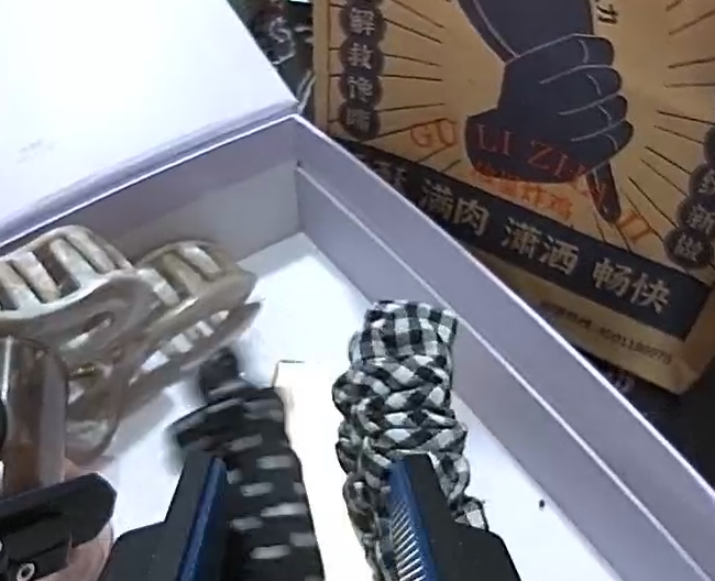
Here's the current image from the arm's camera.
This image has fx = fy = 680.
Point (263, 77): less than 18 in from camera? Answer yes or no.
Yes.
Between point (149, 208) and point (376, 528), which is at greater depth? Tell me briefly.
point (149, 208)
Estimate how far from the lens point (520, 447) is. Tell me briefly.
About 7.6 in from the camera.
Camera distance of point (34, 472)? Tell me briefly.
The camera is 5.6 in from point (34, 472).
